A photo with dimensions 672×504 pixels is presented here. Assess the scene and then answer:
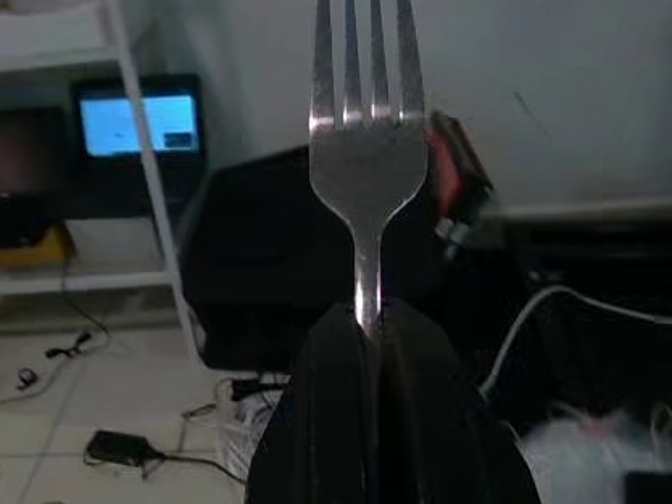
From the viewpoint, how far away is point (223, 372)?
1247 mm

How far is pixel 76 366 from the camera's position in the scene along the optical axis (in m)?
1.289

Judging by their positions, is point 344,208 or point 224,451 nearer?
point 344,208

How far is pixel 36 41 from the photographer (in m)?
0.983

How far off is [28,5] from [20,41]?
62mm

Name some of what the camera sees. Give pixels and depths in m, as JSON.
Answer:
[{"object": "fork", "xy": [361, 118], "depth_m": 0.121}]

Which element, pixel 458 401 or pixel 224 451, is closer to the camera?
pixel 458 401

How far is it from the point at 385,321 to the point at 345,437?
0.027 m

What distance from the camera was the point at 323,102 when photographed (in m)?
0.124

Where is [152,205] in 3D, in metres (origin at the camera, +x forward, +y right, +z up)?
(1.138, -0.327, 0.082)

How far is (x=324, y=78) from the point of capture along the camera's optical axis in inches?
5.00

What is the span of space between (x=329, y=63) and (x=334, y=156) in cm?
2.4

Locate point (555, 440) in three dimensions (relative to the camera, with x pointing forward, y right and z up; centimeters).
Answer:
(79.7, 26.1, -22.6)

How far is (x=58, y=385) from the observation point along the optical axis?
125.2 cm

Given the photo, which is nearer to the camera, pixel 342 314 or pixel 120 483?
pixel 342 314

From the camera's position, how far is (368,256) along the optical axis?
110mm

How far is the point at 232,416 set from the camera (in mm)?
1161
